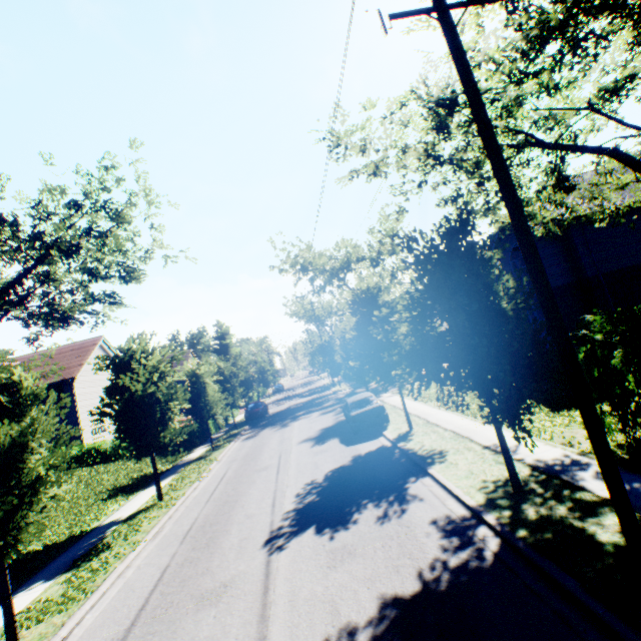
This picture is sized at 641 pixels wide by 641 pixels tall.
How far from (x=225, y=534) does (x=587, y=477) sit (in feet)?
29.8

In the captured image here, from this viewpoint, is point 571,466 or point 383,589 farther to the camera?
point 571,466

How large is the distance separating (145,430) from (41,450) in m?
6.48

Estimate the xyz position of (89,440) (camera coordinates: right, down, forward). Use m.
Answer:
(-21.23, 11.00, 29.47)

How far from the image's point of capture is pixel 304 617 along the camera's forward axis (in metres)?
5.30

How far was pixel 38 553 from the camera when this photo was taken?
36.4 feet

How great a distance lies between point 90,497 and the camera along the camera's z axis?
54.3ft

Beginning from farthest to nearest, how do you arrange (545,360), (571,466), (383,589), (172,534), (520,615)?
(172,534) → (571,466) → (545,360) → (383,589) → (520,615)

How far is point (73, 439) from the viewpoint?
1132 inches

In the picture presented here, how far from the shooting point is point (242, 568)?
718cm

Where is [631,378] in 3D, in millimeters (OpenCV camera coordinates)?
(8066, 1494, 8312)

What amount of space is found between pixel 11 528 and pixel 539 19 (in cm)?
1442

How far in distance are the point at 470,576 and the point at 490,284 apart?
5414mm

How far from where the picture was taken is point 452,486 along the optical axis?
8.08 m

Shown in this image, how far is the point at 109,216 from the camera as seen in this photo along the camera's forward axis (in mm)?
17922

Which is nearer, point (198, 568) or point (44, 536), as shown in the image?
point (198, 568)

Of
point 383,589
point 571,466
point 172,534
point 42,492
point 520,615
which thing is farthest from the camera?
point 172,534

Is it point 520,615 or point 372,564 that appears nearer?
point 520,615

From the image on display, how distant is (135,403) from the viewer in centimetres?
1271

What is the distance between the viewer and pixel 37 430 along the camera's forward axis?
23.0 feet

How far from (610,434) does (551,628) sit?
22.3ft

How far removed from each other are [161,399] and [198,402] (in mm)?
7697

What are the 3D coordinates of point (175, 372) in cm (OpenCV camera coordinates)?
(-661, 236, 1465)
